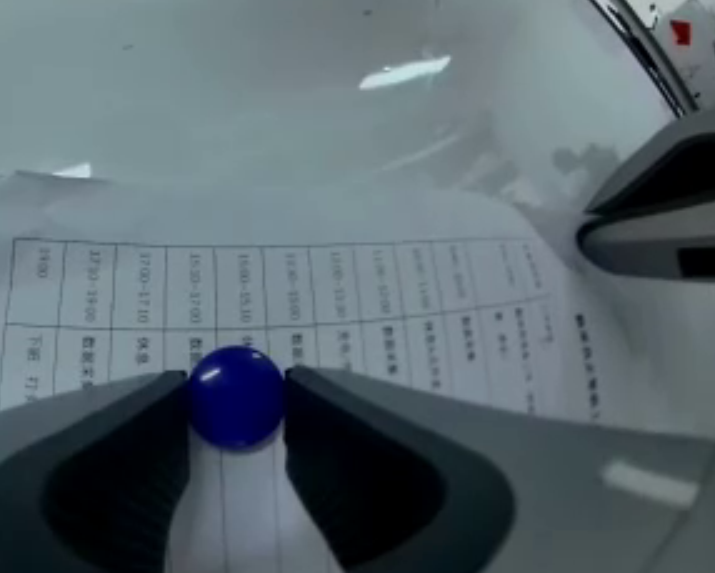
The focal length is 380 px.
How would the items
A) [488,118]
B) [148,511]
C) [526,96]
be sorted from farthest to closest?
[526,96], [488,118], [148,511]

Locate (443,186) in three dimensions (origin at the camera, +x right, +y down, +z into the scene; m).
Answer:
(0.037, -0.039, 0.159)

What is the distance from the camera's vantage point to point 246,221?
0.369ft

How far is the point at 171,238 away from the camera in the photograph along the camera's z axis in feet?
0.33

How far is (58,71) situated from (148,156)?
4.6cm

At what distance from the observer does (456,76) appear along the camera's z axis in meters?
0.19

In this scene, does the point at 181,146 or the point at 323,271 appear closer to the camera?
the point at 181,146

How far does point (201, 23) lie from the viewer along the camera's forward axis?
11.3 centimetres

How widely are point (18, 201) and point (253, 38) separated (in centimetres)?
10.9

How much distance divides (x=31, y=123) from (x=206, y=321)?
0.08 metres

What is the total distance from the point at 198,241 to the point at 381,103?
0.322 feet

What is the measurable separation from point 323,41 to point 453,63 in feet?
0.27

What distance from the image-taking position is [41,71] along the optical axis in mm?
78

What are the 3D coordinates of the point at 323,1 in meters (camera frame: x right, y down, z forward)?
(-0.007, -0.135, 0.151)

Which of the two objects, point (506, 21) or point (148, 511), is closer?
point (148, 511)

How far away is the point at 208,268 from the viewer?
10.5 cm

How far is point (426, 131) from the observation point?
161 millimetres

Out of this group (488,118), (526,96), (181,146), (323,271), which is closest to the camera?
(181,146)

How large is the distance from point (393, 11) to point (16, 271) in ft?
0.70

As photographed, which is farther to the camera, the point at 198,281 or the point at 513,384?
the point at 513,384

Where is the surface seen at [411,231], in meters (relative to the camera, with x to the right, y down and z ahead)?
(0.020, -0.020, 0.145)

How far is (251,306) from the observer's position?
11.0 cm

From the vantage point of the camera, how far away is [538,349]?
0.17 metres
